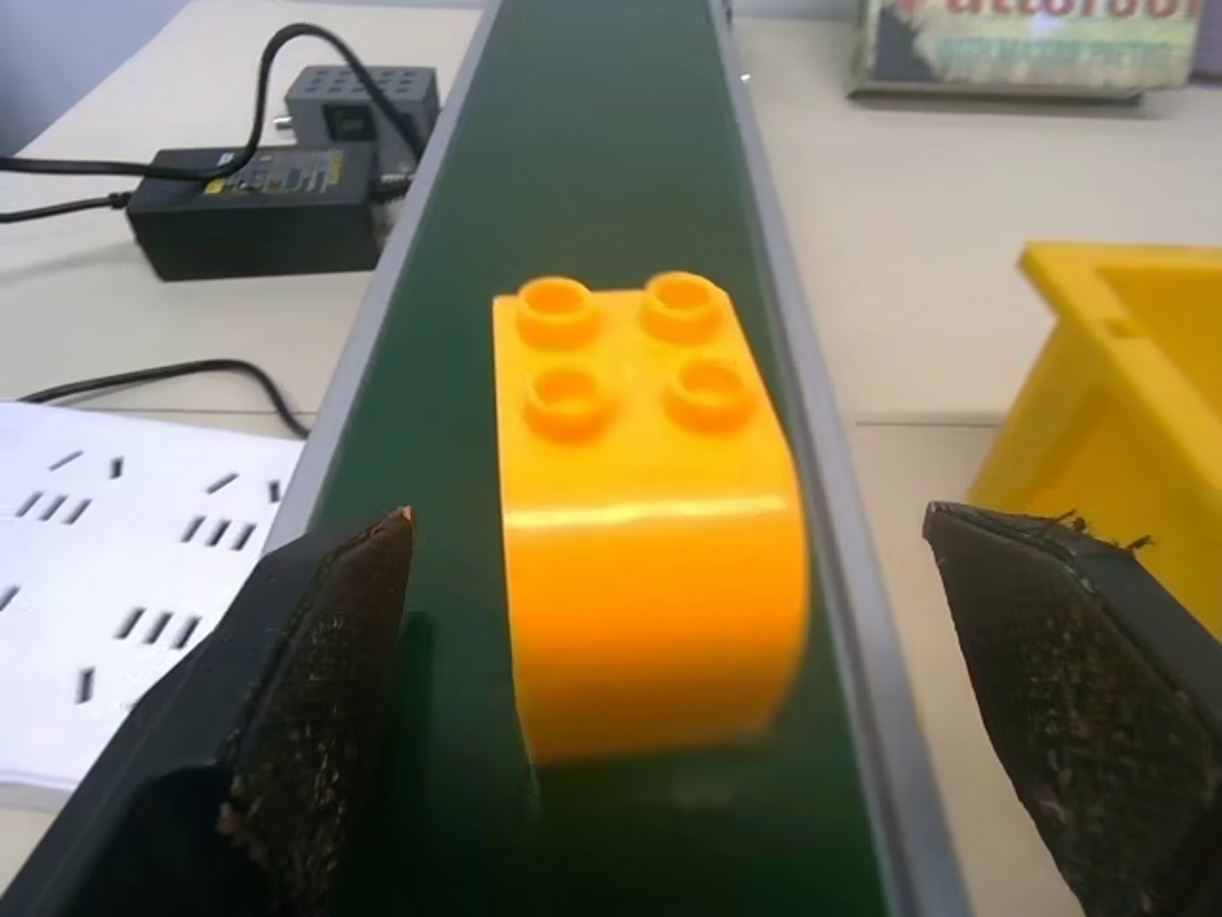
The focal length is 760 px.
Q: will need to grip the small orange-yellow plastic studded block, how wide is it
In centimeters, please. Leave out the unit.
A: 3.1
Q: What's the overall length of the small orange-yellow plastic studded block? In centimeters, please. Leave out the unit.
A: 6.1
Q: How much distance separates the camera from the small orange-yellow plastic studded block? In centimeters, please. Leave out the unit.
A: 8.0
